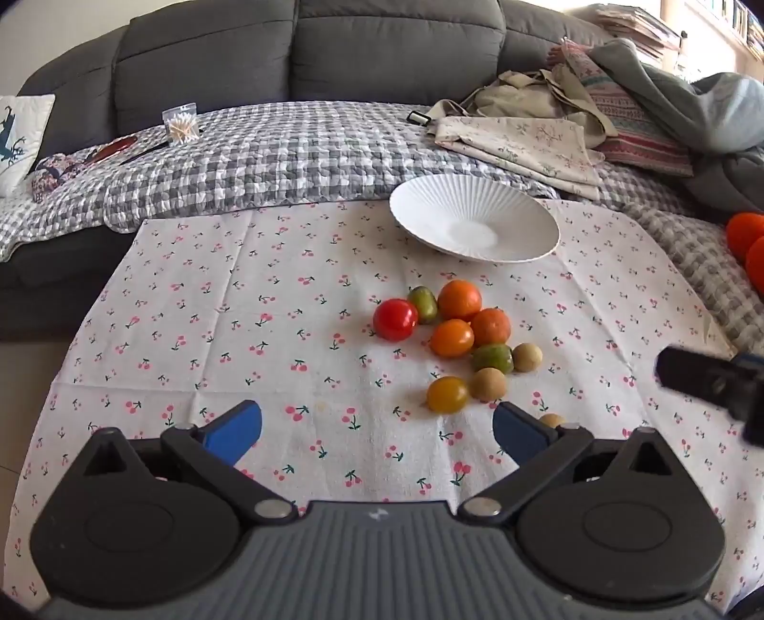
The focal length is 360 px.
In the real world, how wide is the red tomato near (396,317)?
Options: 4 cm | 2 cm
4 cm
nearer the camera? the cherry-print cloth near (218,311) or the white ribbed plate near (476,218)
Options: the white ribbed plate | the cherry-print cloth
the cherry-print cloth
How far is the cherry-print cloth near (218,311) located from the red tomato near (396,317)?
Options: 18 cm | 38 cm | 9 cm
18 cm
